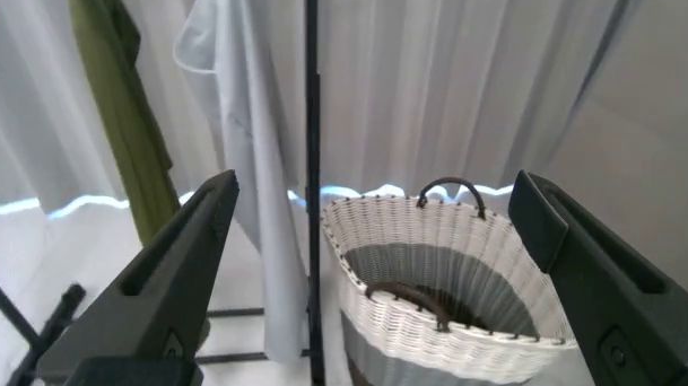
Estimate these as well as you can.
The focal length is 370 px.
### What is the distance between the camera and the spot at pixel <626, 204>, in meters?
Roughly 1.069m

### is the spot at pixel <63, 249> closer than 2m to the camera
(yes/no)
Yes

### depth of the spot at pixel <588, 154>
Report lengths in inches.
Roughly 48.0in

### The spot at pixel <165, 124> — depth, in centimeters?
Roughly 132.9cm

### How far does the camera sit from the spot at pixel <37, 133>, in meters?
Roughly 1.292m

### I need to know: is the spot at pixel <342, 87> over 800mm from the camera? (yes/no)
Yes

